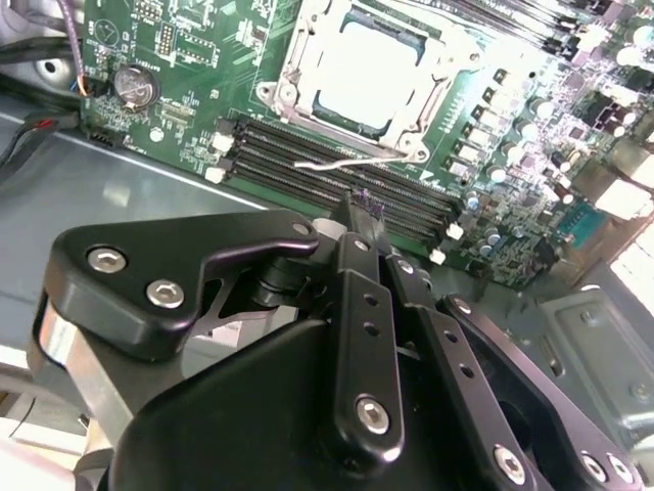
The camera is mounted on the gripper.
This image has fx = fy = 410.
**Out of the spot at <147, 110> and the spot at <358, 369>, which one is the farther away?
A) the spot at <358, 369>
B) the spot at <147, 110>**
B

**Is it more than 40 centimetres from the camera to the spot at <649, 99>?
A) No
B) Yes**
A

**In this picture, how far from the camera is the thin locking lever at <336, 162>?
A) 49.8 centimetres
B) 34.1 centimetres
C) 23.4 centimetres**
C

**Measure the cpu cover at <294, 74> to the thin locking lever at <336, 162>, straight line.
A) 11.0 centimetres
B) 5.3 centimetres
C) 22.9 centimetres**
B

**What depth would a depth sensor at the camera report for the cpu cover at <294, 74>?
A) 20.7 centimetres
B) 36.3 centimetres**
A

